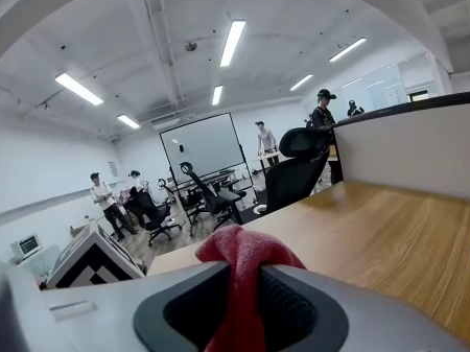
Comparing the red cloth with the whiteboard at (209, 142), the nearer to the camera is the red cloth.
The estimated width of the whiteboard at (209, 142) is 1.18 metres.
